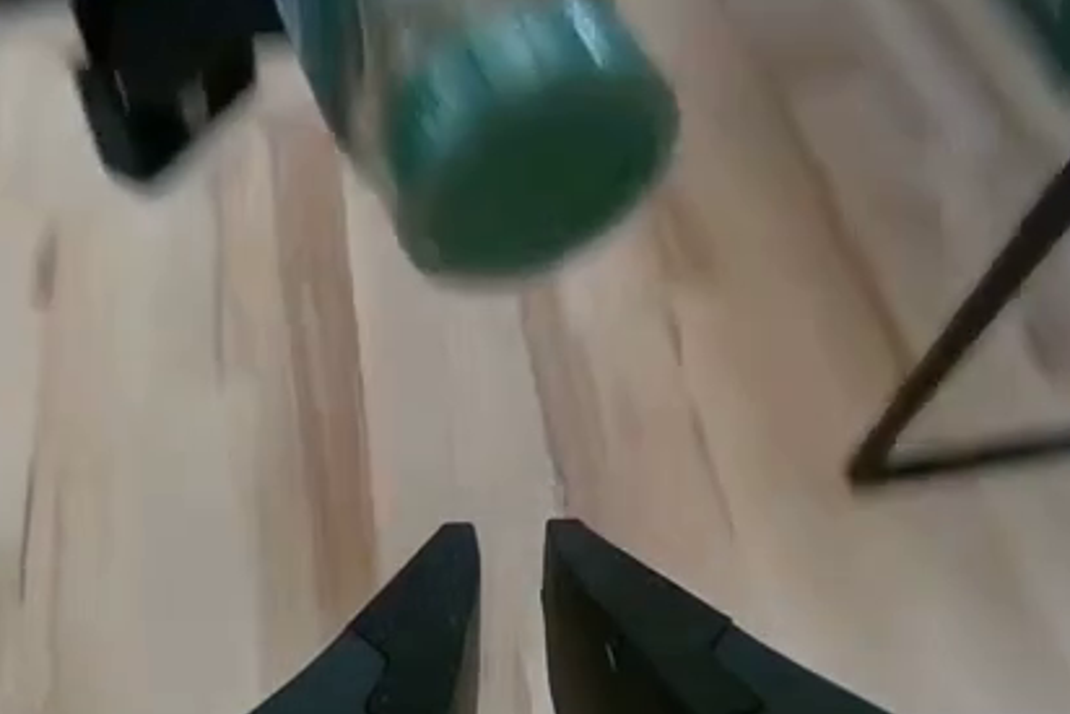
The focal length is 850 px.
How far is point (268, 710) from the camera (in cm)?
6.2
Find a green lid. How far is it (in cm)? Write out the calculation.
Pixel: (533, 105)
Endpoints: (455, 35), (583, 242)
Size in the image = sqrt((583 - 455)^2 + (242 - 35)^2) = 243 px
Physical size ≈ 3.2 cm
Depth = focal length * physical size / size in the image = 850 * 3.2 / 243 = 11.2 cm
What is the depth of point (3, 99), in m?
0.448
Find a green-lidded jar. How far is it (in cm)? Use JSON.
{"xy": [481, 73], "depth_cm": 10.4}
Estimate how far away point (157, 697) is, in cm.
28.3
